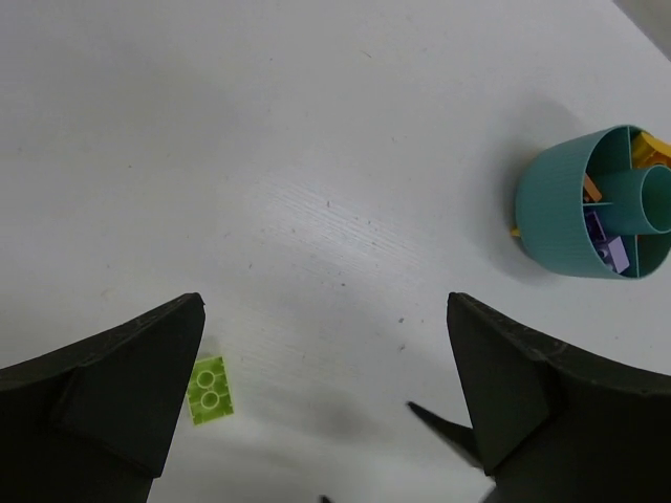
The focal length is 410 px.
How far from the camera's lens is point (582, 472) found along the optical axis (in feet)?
0.228

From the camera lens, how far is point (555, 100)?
18.97 inches

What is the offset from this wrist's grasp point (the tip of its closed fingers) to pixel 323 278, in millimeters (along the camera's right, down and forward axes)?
(-7, 2, 213)

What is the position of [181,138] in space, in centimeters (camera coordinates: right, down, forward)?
(-12.1, -9.2, 31.7)

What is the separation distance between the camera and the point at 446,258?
416 millimetres

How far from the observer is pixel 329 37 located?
1.205 feet

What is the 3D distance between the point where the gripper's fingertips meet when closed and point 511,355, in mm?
72

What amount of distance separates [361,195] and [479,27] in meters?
0.238

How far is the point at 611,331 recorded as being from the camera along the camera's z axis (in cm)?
51.8

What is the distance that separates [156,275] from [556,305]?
0.430 m

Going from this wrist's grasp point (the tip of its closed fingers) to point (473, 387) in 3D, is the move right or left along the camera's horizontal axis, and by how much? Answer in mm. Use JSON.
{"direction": "right", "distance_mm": 46}

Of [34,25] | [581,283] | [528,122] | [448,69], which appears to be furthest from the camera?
[581,283]

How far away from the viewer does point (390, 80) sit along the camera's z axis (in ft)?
1.286

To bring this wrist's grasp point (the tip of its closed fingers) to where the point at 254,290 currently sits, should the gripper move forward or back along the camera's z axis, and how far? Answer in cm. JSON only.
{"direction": "forward", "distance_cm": 18.9}

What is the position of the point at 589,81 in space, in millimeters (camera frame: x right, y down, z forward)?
(314, -220, 507)

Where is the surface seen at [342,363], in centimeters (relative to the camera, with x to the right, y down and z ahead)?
(0.3, 9.5, 36.9)

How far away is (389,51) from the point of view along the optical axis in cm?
39.2

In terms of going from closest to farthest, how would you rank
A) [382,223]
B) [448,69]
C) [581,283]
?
[382,223] → [448,69] → [581,283]

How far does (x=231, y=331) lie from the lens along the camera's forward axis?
1.085ft

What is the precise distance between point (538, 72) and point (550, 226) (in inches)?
7.97

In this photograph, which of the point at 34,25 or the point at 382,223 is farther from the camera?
the point at 382,223

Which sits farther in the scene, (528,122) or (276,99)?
(528,122)

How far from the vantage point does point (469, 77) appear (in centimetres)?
43.0

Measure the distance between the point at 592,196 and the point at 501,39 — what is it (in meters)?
0.208

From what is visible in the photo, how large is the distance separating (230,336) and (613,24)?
0.608 metres

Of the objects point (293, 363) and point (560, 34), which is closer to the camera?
point (293, 363)

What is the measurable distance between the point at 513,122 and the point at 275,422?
15.66 inches
